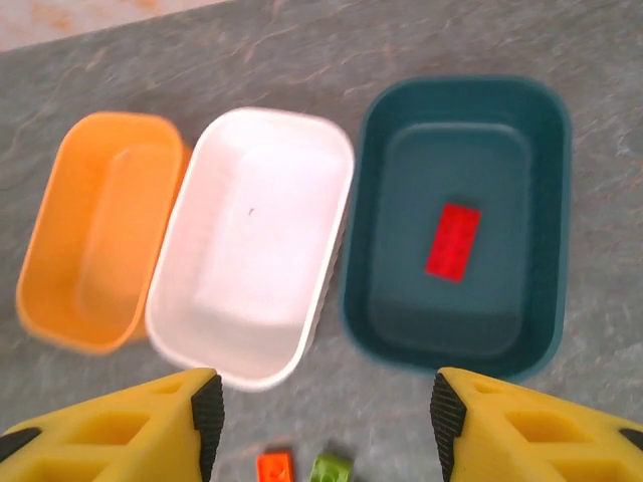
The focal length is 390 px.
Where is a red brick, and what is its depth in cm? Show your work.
Position in the image: (452, 241)
Edges: (442, 277), (463, 206)
Apparent size = √((463 − 442)² + (277 − 206)²) = 74 px
Real size ≈ 6.6 cm
Distance from the camera = focal length × real size / apparent size = 390 × 6.6 / 74 = 34.8 cm
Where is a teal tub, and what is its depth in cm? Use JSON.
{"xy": [457, 100], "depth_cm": 35.1}
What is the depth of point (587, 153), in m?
0.349
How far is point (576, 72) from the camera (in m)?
0.364
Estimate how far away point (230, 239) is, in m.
0.428
